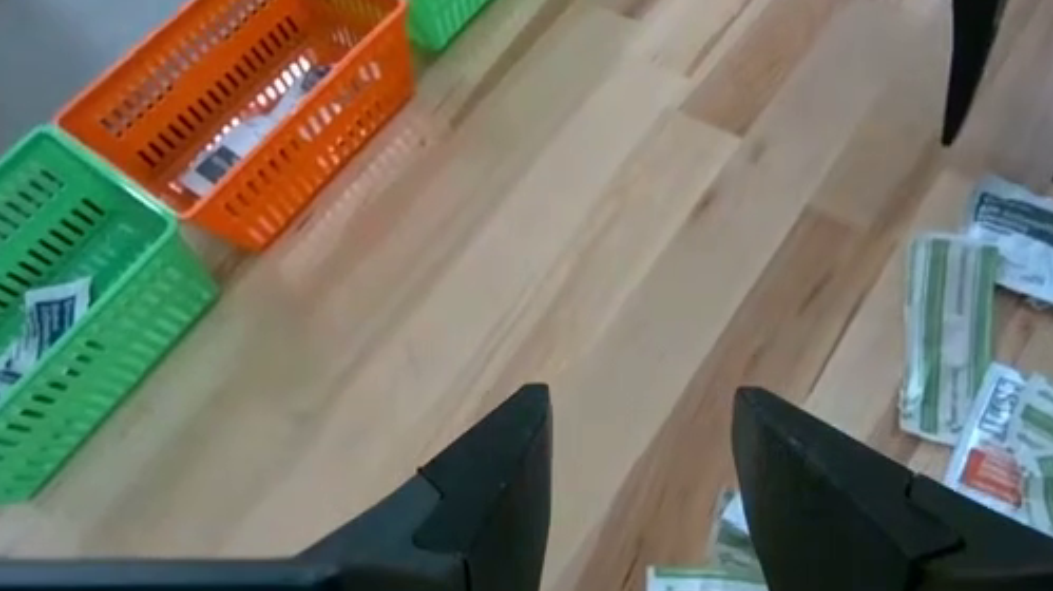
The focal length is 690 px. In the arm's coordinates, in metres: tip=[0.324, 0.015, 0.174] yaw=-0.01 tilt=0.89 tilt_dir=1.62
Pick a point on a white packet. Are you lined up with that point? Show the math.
White packet: at (1026, 222)
Where the gripper would land if it went straight down: (648, 585)
Gap right in the image ≈ 0.170 m
Gap up in the image ≈ 0.142 m
Image right, in the arm's axes = (cos(yaw), sin(yaw)) = (cos(-0.01), sin(-0.01)) = (1.000, -0.010)
Image up, in the arm's axes = (-sin(yaw), cos(yaw)) = (0.010, 1.000)
Move = gap right × image right + gap up × image up = 0.170 × (1.000, -0.010) + 0.142 × (0.010, 1.000) = (0.171, 0.140) m
Goal = tip + move = (0.324, 0.015) + (0.171, 0.140) = (0.495, 0.155) m
Length of the move = √(0.171² + 0.140²) = 0.221 m
Lined up (within 0.02 m)? 0.221 ≥ 0.02, so no
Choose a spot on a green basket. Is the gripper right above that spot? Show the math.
Green basket: at (49, 224)
Where the gripper would land if it went straight down: (648, 585)
Gap right in the image ≈ -0.292 m
Gap up in the image ≈ 0.166 m
Image right, in the arm's axes = (cos(yaw), sin(yaw)) = (cos(-0.01), sin(-0.01)) = (1.000, -0.010)
Image up, in the arm's axes = (-sin(yaw), cos(yaw)) = (0.010, 1.000)
Move = gap right × image right + gap up × image up = -0.292 × (1.000, -0.010) + 0.166 × (0.010, 1.000) = (-0.290, 0.169) m
Goal = tip + move = (0.324, 0.015) + (-0.290, 0.169) = (0.034, 0.184) m
Length of the move = √((-0.290)² + 0.169²) = 0.336 m
Lined up (within 0.02 m)? 0.336 ≥ 0.02, so no
